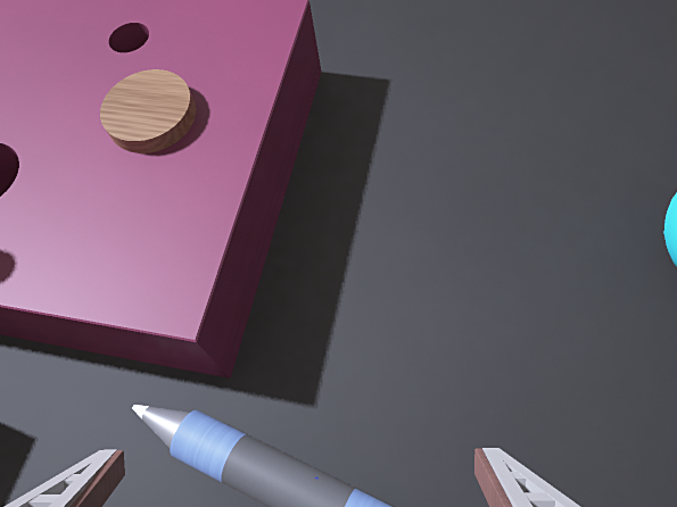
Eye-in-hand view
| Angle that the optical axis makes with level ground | 61° |
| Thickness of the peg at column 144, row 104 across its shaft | 3 cm |
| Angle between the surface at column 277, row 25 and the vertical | 90° |
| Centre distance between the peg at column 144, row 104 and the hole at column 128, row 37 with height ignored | 4 cm |
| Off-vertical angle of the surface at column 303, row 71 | 0° |
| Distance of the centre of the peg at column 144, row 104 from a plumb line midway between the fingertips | 13 cm |
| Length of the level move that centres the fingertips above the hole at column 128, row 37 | 17 cm |
